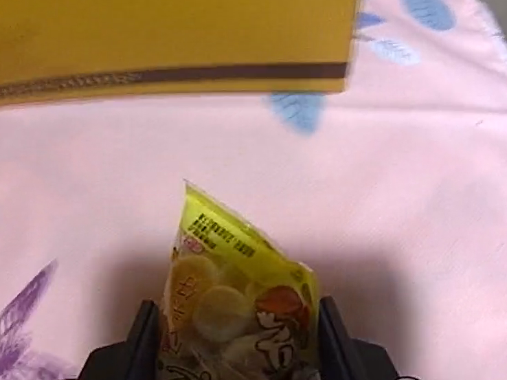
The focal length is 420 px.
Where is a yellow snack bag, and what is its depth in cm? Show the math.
Position in the image: (238, 341)
Opposite edges: (165, 286), (316, 319)
Size in the image = √((316 - 165)² + (319 - 286)²) = 155 px
True size ≈ 4.1 cm
Depth = focal length × true size / size in the image = 420 × 4.1 / 155 = 11.1 cm
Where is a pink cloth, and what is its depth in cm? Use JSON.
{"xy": [418, 186], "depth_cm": 15.4}
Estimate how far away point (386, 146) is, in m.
0.17
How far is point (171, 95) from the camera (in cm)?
18.5
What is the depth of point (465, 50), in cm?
19.0
